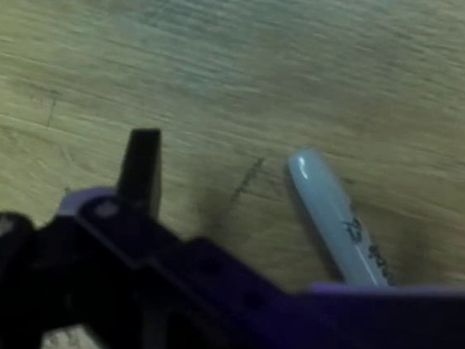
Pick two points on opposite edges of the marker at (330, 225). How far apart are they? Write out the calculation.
Physical span ≈ 1.4 cm
Endpoints: (318, 233), (352, 213)
Span in pixels = √((352 - 318)² + (233 - 213)²) = 39 px
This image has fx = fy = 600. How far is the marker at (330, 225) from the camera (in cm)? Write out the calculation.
Depth = focal length × physical span / span in pixels = 600 × 1.4 / 39 = 21.5 cm
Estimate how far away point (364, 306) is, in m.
0.093
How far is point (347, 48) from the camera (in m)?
0.231
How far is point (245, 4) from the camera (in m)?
0.236
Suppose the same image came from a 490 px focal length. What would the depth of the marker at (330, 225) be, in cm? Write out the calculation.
Depth = focal length × physical span / span in pixels = 490 × 1.4 / 39 = 17.6 cm
